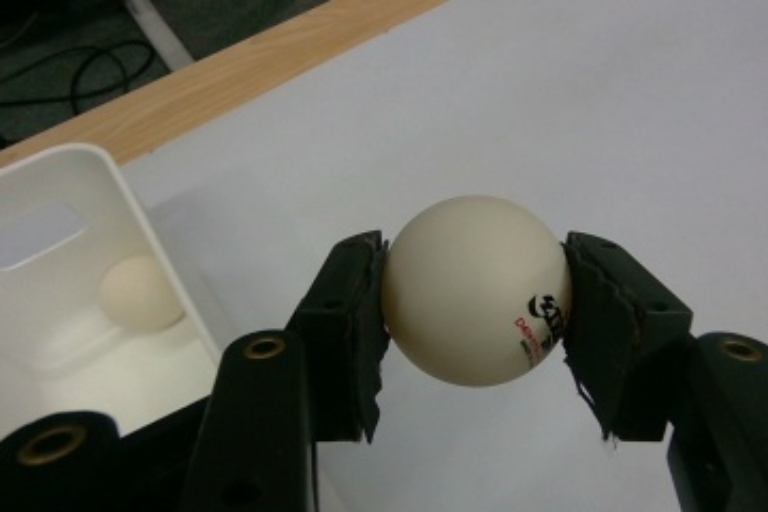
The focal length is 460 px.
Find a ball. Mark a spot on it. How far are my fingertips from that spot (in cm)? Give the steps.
Where the fingertips would meet: pixel (470, 287), depth ≈ 11.4 cm
Ball: pixel (139, 304), depth ≈ 22.3 cm
Ahead = object depth - fingertip depth = 22.3 - 11.4 = 10.9 cm
Right of the fingertips ≈ -15.1 cm
Down from the fingertips ≈ 1.6 cm
Distance = √(ahead² + right² + down²) = √(10.9² + (-15.1)² + 1.6²) = 18.7 cm
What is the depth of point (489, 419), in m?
0.222
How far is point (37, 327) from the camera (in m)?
0.229
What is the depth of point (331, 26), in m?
0.413
